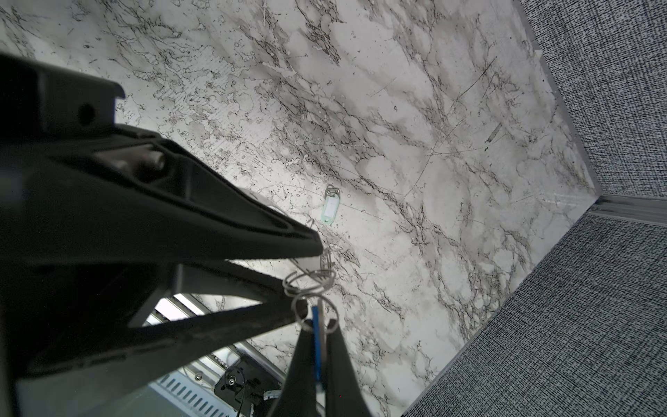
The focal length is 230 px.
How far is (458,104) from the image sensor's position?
408 millimetres

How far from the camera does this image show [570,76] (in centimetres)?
44.5

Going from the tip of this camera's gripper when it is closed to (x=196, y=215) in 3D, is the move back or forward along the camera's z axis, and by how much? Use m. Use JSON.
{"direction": "back", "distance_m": 0.031}

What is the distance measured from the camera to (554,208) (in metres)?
0.491

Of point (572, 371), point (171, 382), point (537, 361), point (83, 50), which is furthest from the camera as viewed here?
point (537, 361)

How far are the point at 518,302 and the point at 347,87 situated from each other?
1.950 feet

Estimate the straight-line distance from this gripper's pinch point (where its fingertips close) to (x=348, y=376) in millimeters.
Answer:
31

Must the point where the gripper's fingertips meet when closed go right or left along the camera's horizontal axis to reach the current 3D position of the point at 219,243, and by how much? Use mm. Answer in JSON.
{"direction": "left", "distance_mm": 29}

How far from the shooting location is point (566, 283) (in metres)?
0.505

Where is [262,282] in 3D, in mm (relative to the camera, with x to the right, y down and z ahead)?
(-26, 32, 98)

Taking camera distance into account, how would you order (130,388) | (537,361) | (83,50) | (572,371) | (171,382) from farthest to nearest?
(537,361) > (572,371) > (171,382) > (83,50) > (130,388)

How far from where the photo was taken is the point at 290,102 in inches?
13.60

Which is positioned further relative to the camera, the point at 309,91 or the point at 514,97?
the point at 514,97

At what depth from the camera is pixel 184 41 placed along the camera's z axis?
0.306 m

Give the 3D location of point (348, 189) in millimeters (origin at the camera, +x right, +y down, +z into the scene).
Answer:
(41, -16, 384)

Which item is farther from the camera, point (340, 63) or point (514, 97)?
point (514, 97)

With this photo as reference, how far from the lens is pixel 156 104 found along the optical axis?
309 millimetres

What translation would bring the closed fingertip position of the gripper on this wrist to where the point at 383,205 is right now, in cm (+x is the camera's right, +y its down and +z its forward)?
(10.5, -4.1, 30.7)

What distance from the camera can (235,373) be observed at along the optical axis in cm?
37.3

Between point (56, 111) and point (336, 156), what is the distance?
0.326m

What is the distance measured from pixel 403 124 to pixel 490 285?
36.3 centimetres

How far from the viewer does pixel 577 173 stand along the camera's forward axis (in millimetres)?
493

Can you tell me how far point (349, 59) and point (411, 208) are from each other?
0.252m

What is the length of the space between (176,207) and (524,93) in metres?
0.591

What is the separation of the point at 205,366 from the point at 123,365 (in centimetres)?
39.1

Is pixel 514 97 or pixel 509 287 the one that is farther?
pixel 509 287

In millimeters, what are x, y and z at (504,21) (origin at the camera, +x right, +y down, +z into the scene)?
(319, -292, 407)
